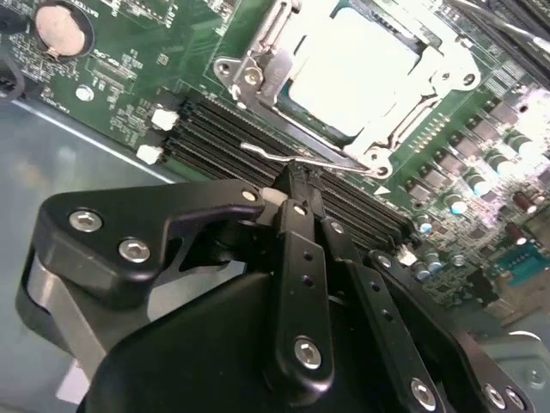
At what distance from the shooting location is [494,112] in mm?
152

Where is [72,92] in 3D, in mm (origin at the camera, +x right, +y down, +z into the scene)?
(-97, -54, 163)

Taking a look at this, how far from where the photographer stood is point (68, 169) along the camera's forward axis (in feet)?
0.59

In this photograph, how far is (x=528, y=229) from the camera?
0.19 m

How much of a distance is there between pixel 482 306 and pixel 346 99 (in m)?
0.15

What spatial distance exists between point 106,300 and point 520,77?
18.0 cm

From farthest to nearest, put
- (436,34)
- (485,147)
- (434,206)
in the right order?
(434,206) → (485,147) → (436,34)

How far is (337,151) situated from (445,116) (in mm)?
53

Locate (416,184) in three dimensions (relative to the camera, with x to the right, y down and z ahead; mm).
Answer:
(74, -11, 176)

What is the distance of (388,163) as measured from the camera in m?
0.17

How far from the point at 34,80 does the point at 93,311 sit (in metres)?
0.15

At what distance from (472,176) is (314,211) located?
0.335ft

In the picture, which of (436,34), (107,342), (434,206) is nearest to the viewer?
(107,342)

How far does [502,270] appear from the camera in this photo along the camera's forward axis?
21.0 cm

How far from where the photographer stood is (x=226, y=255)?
108 mm

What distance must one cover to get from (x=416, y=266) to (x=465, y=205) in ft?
0.18

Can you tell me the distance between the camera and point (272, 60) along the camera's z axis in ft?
0.47

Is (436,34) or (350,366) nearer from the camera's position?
(350,366)

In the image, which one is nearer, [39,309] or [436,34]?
[39,309]

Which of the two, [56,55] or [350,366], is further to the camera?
[56,55]

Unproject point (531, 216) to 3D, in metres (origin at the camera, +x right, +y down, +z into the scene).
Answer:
(0.145, 0.006, 0.190)

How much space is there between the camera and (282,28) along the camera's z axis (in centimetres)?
13.8

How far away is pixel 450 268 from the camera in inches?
8.51
